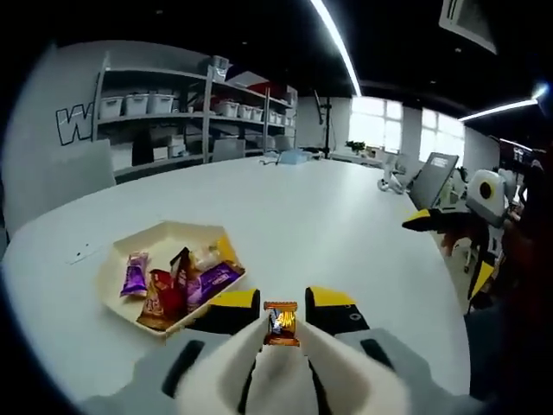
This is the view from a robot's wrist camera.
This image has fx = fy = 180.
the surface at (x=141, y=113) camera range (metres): 1.30
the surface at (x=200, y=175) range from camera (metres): 0.78
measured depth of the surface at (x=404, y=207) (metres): 0.51
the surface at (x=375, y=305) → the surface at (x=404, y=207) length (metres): 0.47
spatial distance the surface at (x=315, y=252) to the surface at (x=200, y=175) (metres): 0.70
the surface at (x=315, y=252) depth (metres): 0.28
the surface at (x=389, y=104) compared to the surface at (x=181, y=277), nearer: surface at (x=181, y=277)
